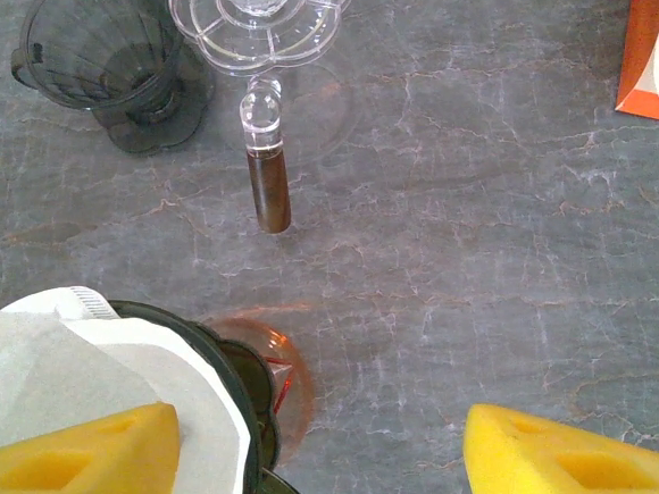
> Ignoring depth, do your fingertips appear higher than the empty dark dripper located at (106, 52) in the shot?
No
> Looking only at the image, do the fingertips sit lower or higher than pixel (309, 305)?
Lower
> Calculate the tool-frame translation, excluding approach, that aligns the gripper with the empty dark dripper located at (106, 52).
Left: 15.6 cm, up: 6.7 cm
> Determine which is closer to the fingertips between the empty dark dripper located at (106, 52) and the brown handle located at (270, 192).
The brown handle
